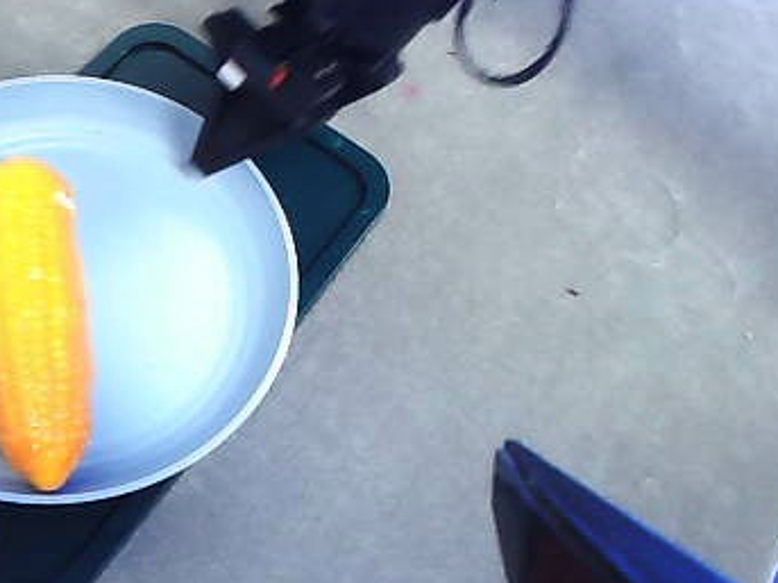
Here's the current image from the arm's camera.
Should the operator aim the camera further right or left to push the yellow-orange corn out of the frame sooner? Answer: right
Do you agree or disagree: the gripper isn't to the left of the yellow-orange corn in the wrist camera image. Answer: agree
